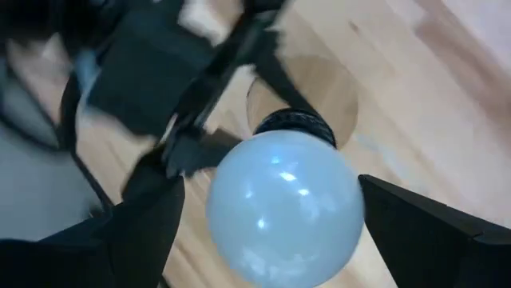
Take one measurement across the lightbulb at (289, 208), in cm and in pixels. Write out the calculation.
True size ≈ 5.7 cm
Endpoints: (206, 208), (364, 208)
Size in pixels = 364 - 206 = 158 px
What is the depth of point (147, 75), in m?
0.102
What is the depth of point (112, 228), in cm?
6.4
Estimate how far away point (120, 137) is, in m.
0.496
